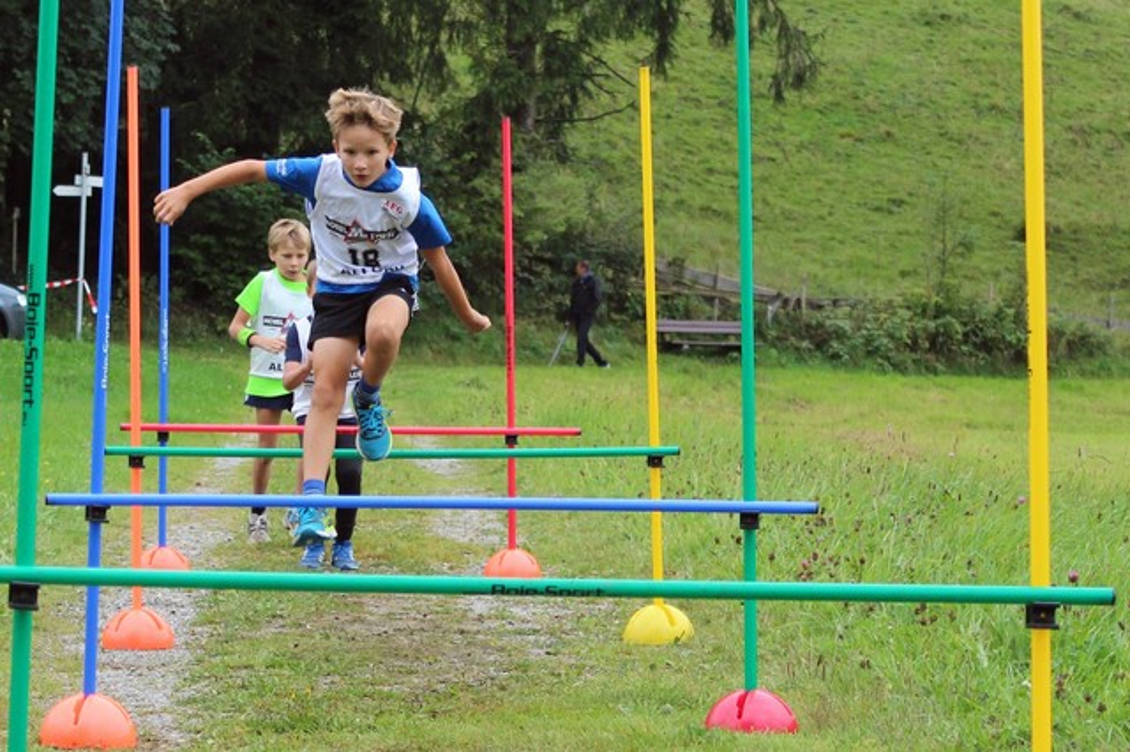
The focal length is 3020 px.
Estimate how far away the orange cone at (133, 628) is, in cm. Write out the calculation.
Edges: (101, 634), (174, 634)
Actual size ≈ 27.3 cm
Size in the image = 174 - 101 = 73 px
Depth = focal length * actual size / size in the image = 3020 * 27.3 / 73 = 1129.4 cm
